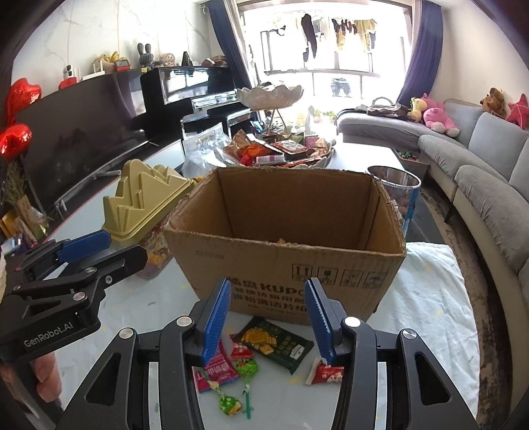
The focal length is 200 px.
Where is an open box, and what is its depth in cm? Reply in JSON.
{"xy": [284, 258], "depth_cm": 16.0}
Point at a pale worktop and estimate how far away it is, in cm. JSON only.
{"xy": [433, 297], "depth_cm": 23.0}
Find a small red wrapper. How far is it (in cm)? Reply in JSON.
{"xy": [326, 372], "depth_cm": 17.5}
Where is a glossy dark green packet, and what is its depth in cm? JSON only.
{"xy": [276, 342], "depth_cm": 21.3}
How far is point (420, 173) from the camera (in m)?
1.199
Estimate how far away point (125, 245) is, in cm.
26.6
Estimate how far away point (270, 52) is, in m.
2.886
